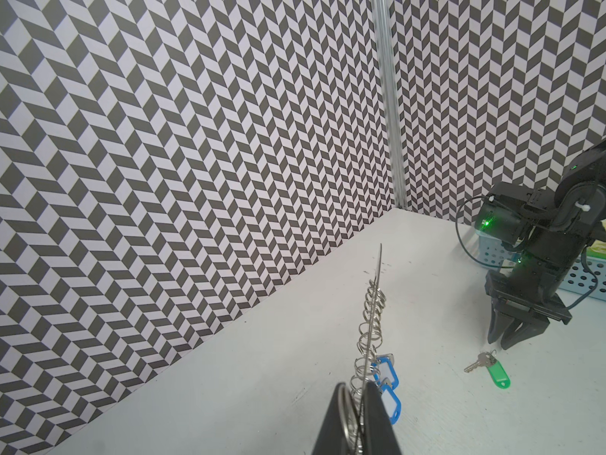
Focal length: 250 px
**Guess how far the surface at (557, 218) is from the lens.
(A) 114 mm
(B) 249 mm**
B

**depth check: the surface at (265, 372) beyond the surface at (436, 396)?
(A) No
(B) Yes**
B

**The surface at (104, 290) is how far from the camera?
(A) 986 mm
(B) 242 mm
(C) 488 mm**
C

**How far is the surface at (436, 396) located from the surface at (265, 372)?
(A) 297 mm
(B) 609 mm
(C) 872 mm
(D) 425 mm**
A

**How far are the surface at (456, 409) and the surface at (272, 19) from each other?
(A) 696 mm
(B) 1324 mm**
A

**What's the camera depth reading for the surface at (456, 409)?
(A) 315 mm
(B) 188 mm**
A

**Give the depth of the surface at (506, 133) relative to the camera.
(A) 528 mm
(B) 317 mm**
A

